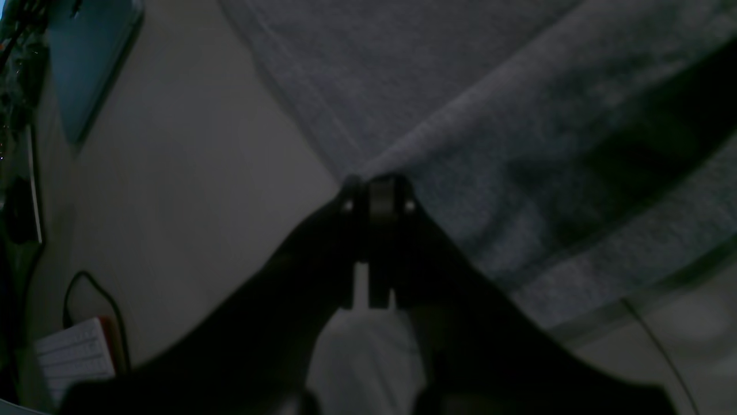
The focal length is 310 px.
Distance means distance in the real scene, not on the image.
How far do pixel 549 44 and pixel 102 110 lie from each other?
43.7cm

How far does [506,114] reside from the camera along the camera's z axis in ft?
0.444

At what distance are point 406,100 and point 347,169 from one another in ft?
0.168

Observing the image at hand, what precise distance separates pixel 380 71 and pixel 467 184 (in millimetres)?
83

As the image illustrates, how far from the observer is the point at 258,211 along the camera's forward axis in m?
0.226

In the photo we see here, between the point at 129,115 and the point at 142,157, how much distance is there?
0.167ft

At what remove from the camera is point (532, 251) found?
13.1cm

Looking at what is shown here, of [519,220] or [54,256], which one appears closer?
[519,220]

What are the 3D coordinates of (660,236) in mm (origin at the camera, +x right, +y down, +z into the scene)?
(104, 9, 113)

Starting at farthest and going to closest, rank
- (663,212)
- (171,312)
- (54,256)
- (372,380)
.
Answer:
(54,256) → (171,312) → (372,380) → (663,212)

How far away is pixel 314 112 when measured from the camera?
0.198 m

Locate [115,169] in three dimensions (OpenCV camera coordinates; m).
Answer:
(-0.278, -0.045, 0.332)

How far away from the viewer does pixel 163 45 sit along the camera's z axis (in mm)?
284

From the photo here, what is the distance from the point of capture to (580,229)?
125 millimetres

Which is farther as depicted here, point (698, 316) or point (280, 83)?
point (280, 83)

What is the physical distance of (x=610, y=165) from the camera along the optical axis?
12.1 centimetres

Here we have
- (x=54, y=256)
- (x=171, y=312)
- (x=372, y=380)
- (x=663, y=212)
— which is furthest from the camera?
(x=54, y=256)

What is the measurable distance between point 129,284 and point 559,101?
0.397 m

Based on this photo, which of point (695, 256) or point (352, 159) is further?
point (352, 159)

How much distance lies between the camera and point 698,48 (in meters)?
0.109

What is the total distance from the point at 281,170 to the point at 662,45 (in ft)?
0.655

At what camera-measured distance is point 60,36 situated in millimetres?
398

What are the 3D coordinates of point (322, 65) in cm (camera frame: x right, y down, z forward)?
(-3.3, -9.0, 19.4)
